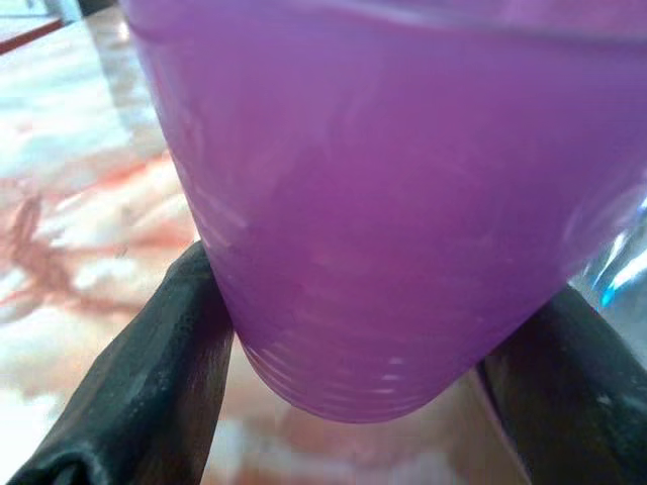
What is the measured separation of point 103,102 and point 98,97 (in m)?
0.018

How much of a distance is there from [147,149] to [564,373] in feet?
0.868

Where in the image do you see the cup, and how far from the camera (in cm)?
(383, 202), 5.2 cm

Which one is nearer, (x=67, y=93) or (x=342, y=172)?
(x=342, y=172)

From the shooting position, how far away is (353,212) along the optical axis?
0.175 feet

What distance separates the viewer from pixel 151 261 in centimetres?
17.9

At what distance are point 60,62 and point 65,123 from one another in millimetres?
197

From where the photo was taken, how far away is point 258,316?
6.6cm

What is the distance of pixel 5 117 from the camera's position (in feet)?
1.032

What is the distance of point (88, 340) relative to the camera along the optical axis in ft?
0.482

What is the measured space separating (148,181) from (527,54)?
224 millimetres

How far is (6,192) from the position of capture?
0.227m

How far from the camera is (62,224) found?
20.1 cm

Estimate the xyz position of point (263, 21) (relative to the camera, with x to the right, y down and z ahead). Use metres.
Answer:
(-0.007, -0.024, 0.045)

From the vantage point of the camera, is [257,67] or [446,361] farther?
[446,361]

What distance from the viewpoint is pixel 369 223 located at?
54mm

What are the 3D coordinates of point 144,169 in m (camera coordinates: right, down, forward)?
(-0.108, -0.041, 0.243)

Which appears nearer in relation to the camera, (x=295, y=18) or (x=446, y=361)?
(x=295, y=18)
